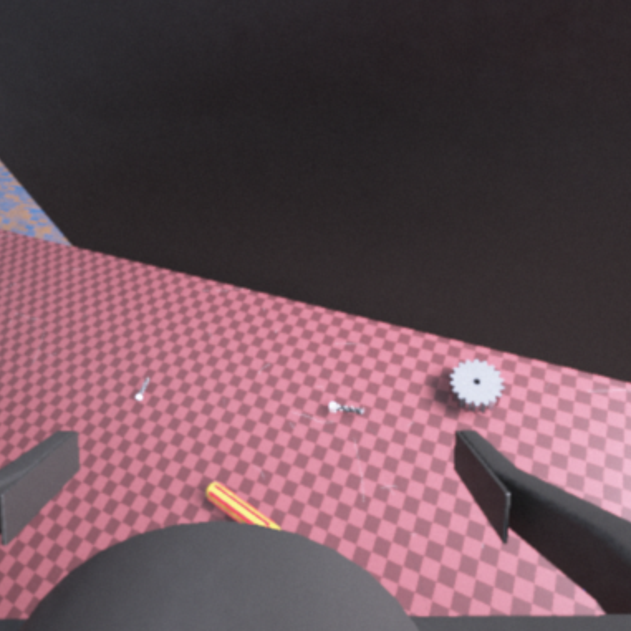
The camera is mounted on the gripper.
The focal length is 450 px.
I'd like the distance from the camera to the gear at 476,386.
It's 36.4 centimetres away.
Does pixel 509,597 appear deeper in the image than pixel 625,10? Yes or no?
No
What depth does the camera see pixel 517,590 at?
Approximately 30.1 centimetres.
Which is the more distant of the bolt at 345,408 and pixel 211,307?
Pixel 211,307 is the farther one.
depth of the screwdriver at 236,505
It's roughly 34.8 centimetres from the lens.
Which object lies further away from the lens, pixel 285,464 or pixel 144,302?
Pixel 144,302 is the farther one.
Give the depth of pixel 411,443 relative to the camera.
Around 36.5 centimetres.
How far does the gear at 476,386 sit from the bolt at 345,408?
My estimate is 10.6 centimetres.
